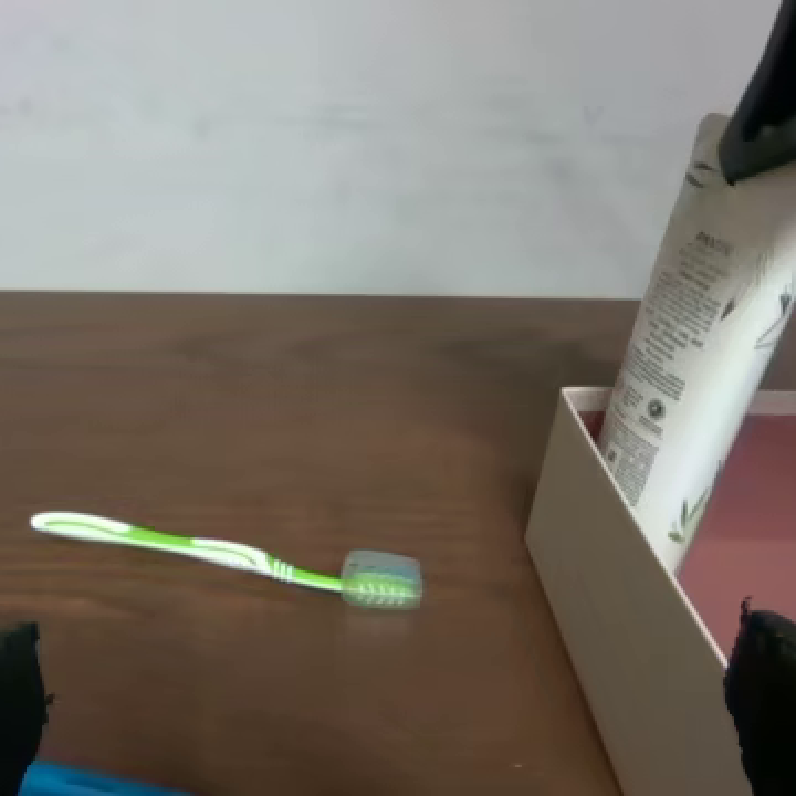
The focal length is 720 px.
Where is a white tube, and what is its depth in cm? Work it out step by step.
Pixel: (748, 228)
Opposite edges: (642, 305), (768, 361)
Span in the image = √((768 - 642)² + (361 - 305)²) = 138 px
Physical span ≈ 4.7 cm
Depth = focal length · physical span / span in the image = 720 · 4.7 / 138 = 24.5 cm
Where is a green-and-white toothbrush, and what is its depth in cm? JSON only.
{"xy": [379, 584], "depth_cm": 31.9}
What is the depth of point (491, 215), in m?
0.603
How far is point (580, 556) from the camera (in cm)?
29.5
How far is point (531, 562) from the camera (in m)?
0.358
